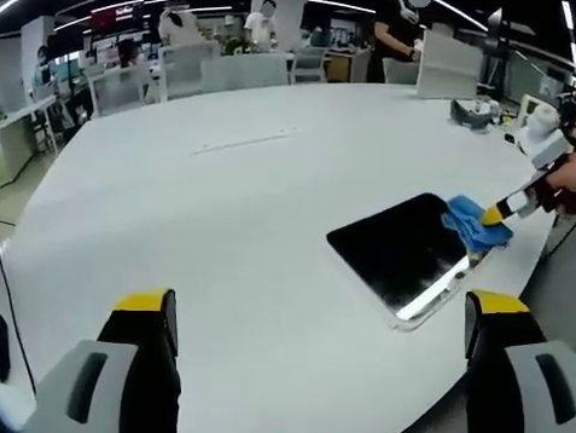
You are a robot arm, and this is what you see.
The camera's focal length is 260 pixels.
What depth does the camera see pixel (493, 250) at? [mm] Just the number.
296
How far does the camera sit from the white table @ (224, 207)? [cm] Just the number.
40.3
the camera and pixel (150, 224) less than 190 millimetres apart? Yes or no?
no
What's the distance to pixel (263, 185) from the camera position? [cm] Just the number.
45.0
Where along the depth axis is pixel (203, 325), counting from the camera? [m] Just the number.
0.243
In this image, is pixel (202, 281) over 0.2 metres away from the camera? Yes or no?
yes
